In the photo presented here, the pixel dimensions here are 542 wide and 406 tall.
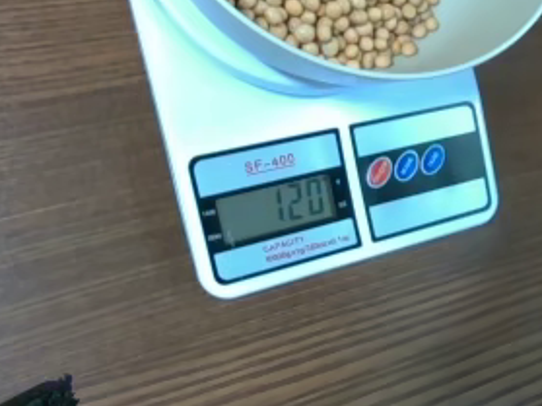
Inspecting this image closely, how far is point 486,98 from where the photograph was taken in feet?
1.074

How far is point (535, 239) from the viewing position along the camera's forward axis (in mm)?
326

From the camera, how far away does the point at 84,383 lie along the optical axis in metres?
0.277

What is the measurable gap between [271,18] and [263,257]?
3.97 inches

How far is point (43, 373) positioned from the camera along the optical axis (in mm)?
274

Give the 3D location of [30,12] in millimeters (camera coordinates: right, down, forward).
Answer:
(-99, -80, 286)

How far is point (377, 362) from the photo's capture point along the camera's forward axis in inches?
11.90

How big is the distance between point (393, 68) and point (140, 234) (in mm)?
129

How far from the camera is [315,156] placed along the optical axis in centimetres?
28.3

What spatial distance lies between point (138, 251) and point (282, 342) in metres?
0.075

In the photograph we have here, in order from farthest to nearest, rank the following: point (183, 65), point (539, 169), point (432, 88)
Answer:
1. point (539, 169)
2. point (432, 88)
3. point (183, 65)

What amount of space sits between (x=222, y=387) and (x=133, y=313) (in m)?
0.050

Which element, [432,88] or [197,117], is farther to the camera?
[432,88]

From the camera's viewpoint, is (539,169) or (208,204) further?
(539,169)

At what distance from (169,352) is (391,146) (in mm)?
134

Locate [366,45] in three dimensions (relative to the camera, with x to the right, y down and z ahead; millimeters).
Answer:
(39, -65, 257)

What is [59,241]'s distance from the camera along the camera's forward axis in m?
0.280

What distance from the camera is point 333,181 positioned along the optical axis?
28.6cm

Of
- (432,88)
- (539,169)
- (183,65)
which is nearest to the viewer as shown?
(183,65)

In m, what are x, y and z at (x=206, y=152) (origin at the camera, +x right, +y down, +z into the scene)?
(-0.025, -0.021, 0.273)

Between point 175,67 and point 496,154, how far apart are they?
171 mm

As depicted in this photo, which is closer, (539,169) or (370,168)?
(370,168)

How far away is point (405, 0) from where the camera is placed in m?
0.266
